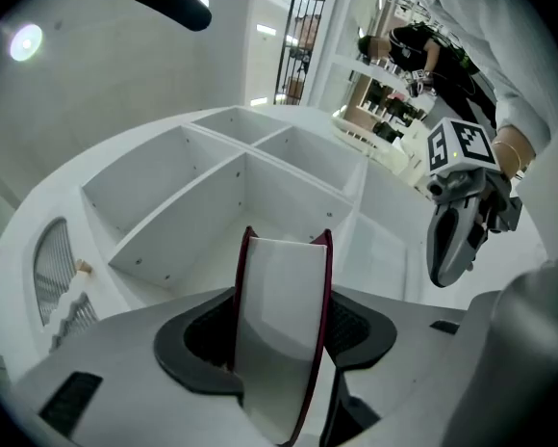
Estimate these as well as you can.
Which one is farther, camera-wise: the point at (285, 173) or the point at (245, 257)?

The point at (285, 173)

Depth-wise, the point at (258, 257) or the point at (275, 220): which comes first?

The point at (258, 257)

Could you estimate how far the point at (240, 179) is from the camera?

Approximately 40.7 centimeters

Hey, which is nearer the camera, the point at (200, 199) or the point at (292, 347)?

The point at (292, 347)

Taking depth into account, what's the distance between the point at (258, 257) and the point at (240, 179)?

Approximately 35.5 centimeters

